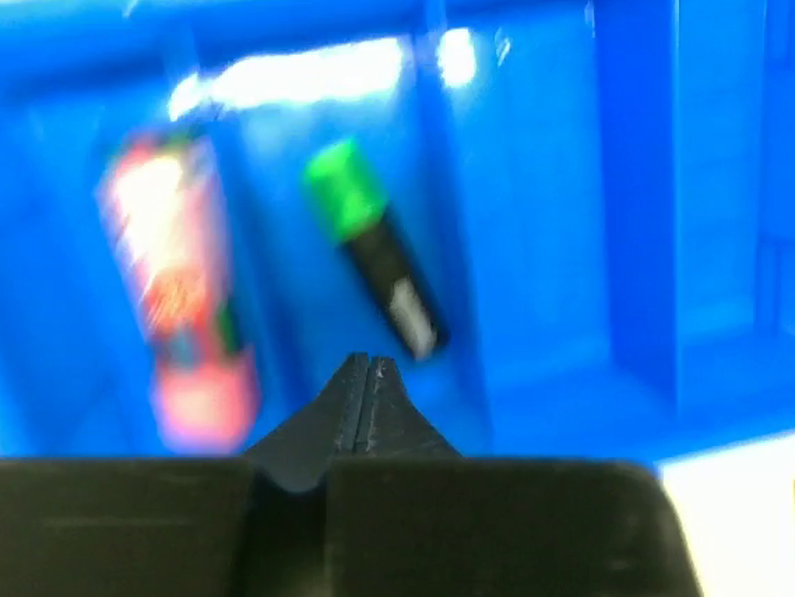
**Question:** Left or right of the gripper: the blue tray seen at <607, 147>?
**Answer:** right

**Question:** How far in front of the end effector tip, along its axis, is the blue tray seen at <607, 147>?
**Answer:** 0.130 meters

